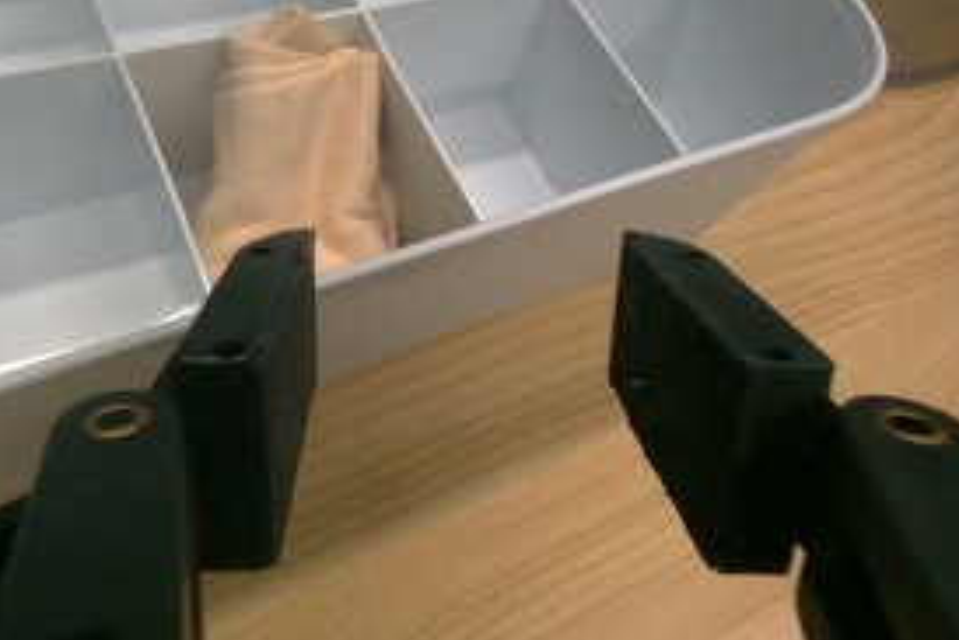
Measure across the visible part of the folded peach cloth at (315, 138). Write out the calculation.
Physical size ≈ 4.2 cm
Edges: (213, 145), (381, 135)
Size in pixels = √((381 - 213)² + (145 - 135)²) = 168 px
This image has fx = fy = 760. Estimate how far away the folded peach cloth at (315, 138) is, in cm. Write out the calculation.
Depth = focal length × physical size / size in pixels = 760 × 4.2 / 168 = 19.0 cm
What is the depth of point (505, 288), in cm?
19.4
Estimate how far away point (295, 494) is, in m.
0.188
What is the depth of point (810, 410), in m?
0.071
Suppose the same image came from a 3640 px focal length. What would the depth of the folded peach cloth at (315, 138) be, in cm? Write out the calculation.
Depth = focal length × physical size / size in pixels = 3640 × 4.2 / 168 = 91.0 cm
